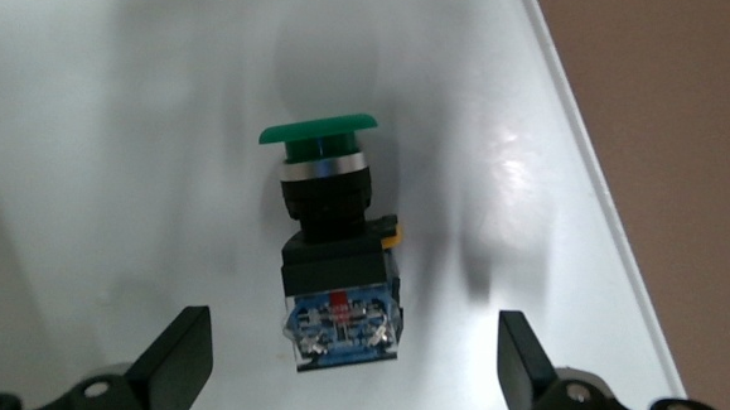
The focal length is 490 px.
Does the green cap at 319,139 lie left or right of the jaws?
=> Left.
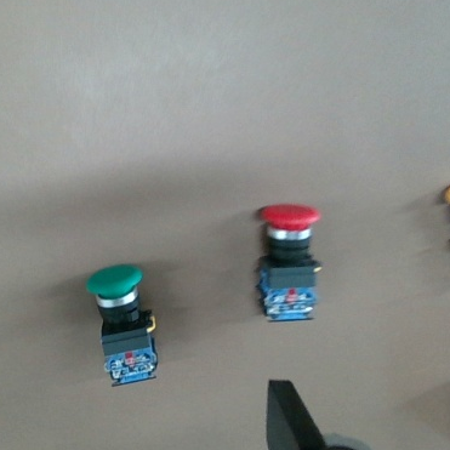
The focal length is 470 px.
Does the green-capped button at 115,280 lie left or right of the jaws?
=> Left.
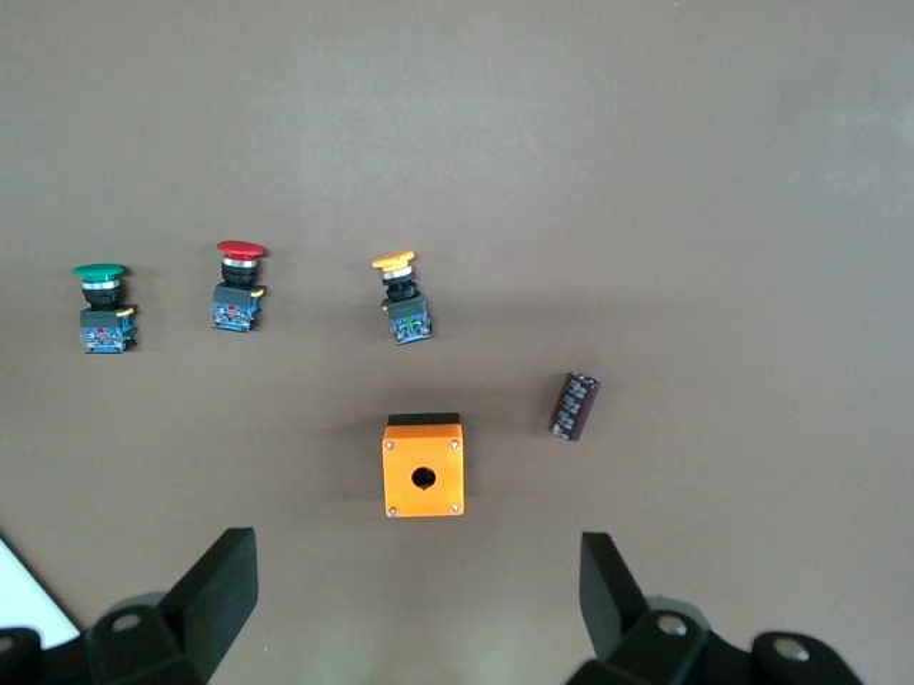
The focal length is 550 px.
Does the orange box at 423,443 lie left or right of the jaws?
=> Left.
